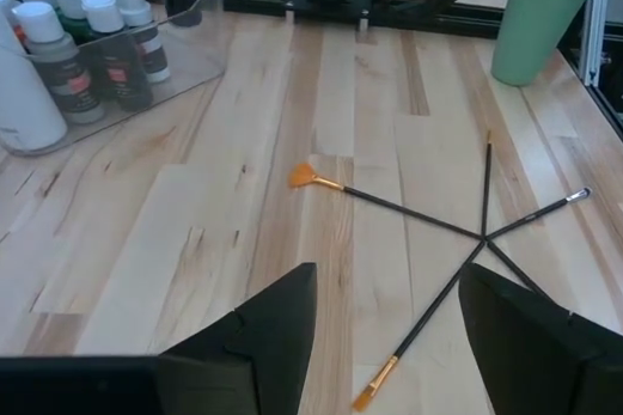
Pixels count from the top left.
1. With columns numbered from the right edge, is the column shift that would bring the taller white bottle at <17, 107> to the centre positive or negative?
negative
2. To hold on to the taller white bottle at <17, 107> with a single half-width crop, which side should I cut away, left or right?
right
